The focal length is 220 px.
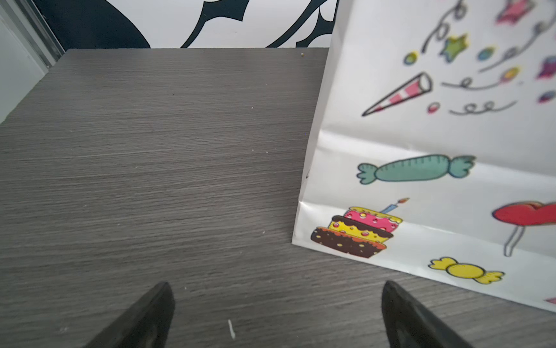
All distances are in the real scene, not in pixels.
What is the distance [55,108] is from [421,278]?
413 mm

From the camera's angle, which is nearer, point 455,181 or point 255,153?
point 455,181

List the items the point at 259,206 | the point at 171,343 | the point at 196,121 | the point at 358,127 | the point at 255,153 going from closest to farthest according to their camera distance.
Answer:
the point at 358,127
the point at 171,343
the point at 259,206
the point at 255,153
the point at 196,121

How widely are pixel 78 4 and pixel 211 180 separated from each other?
0.38m

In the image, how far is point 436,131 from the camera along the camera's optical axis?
0.10 metres

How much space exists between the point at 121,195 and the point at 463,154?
9.44 inches

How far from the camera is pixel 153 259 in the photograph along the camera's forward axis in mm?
158

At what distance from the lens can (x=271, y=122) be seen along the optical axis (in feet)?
0.86

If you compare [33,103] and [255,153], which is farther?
[33,103]

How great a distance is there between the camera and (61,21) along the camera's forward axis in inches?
13.52

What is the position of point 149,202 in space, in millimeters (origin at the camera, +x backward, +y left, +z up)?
(-186, 112, -23)

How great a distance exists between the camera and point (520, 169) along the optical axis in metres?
0.10

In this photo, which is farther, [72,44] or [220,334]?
[72,44]

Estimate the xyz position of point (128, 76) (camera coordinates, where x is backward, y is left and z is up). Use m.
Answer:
(-0.305, 0.215, 0.130)

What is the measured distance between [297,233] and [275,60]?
0.992 feet

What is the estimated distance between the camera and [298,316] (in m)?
0.14

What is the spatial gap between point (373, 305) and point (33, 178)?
0.30m

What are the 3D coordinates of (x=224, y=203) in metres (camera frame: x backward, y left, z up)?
(-0.190, 0.047, -0.024)

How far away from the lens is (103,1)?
1.096 feet

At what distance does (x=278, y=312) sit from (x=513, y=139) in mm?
148

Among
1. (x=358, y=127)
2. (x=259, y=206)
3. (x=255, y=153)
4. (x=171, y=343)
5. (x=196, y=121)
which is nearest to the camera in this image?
(x=358, y=127)

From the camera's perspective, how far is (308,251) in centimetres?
17.1

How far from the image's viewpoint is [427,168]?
107 mm
